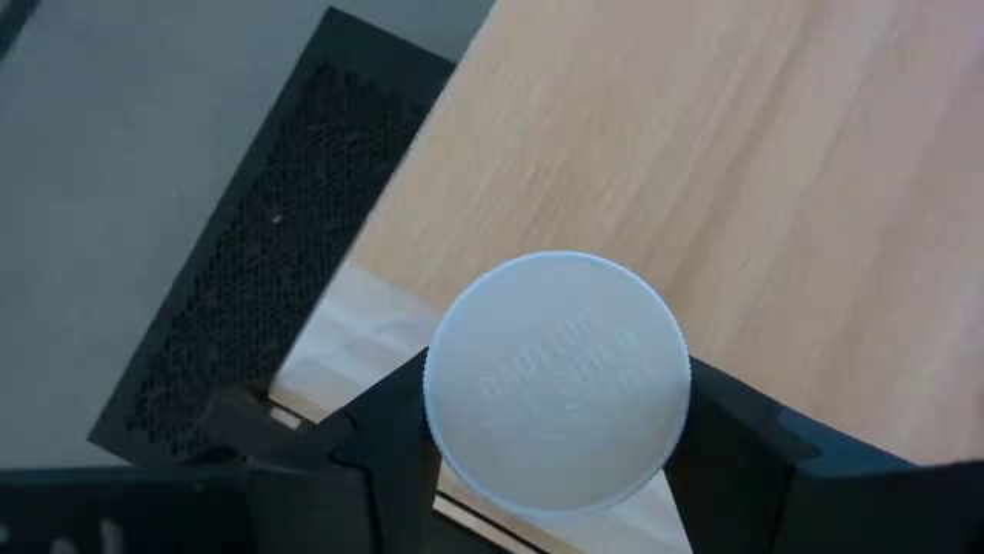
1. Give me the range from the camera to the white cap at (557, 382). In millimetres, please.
The white cap at (557, 382) sits about 81 millimetres away.
